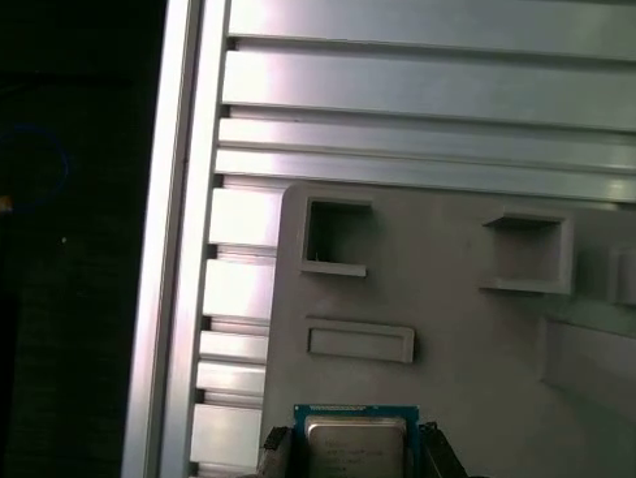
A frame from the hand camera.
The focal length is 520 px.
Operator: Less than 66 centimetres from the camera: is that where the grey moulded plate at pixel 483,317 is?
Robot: Yes.
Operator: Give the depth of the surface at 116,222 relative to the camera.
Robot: 118.0 centimetres.
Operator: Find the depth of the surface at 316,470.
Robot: 14.4 centimetres.
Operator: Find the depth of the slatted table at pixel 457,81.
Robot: 28.7 centimetres.
